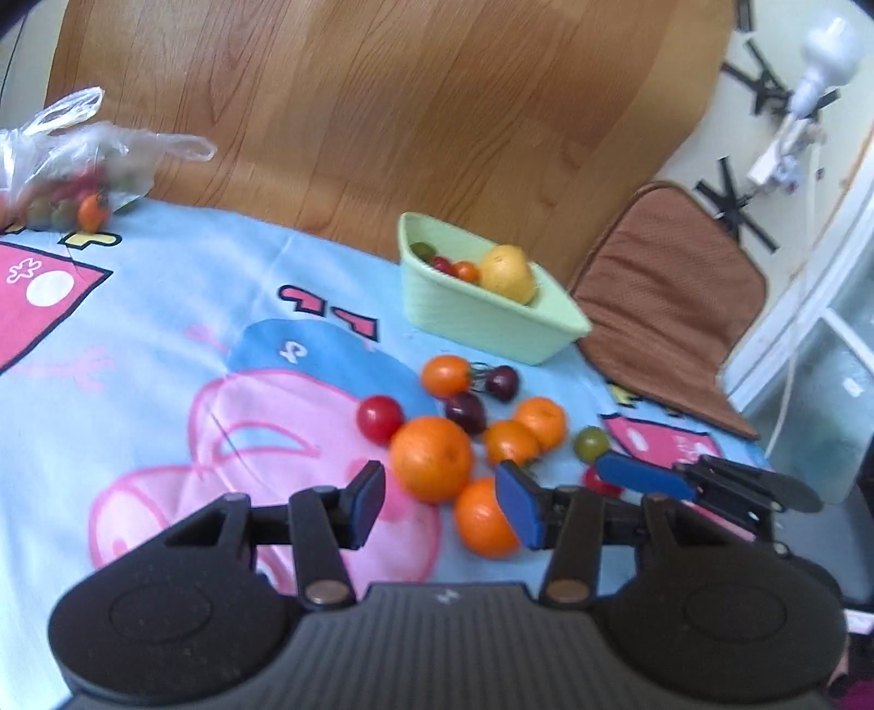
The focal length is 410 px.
Operator: Is there more horizontal room between the blue cloth at pixel <164, 306> and the left edge of the photo than between it and the right edge?
Robot: no
Operator: With 12 o'clock as straight ahead, which is closer to the direction of the blue cloth at pixel <164, 306> for a viewer in front of the camera looking back at it: 9 o'clock or 3 o'clock?
Robot: 3 o'clock
